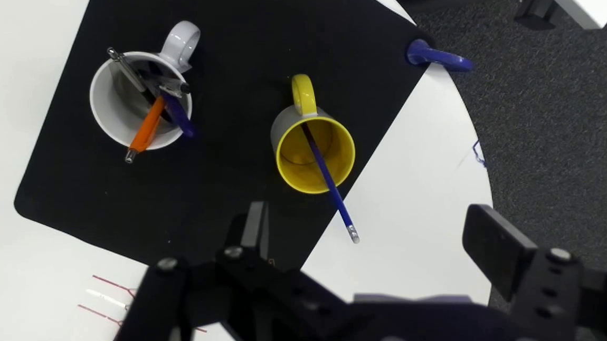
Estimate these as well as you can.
(1) How far away from the viewer does the blue pencil seen at (331,188) sit?
Options: 375 millimetres | 767 millimetres
Solution: 375 millimetres
(2) Tell me the distance from the viewpoint to pixel (479,41).
Options: 594 millimetres | 292 millimetres | 1211 millimetres | 143 millimetres
Solution: 1211 millimetres
(3) I want to know how far pixel (5,64) is from the camera.
Options: 382 millimetres | 202 millimetres
Solution: 382 millimetres
(4) Compute the depth of pixel (397,30) in camera coordinates.
Options: 435 millimetres | 853 millimetres | 310 millimetres | 609 millimetres
Solution: 435 millimetres
(5) How far away does pixel (28,297) sit from the point where this was shot?
Options: 249 millimetres | 474 millimetres
Solution: 474 millimetres
(6) Please give distance of pixel (28,297) from pixel (558,150).
Options: 2805 millimetres | 1639 millimetres
Solution: 1639 millimetres
(7) Find the depth of pixel (558,150).
Options: 2190 millimetres | 1397 millimetres
Solution: 1397 millimetres
